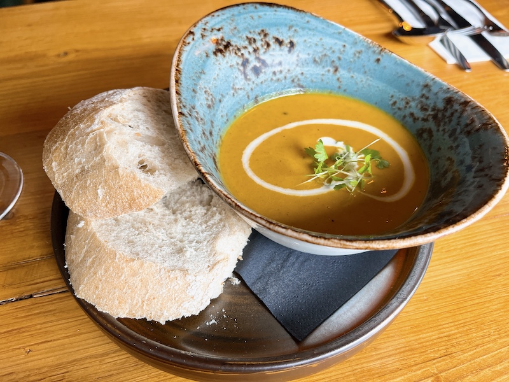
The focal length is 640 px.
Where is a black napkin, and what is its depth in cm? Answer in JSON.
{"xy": [305, 281], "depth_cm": 35.0}
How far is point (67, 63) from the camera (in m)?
0.493
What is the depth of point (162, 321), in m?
0.325
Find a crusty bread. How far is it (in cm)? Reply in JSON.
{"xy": [157, 256], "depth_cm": 33.7}
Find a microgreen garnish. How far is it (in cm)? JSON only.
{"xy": [344, 165], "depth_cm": 39.1}
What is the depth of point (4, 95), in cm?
46.3
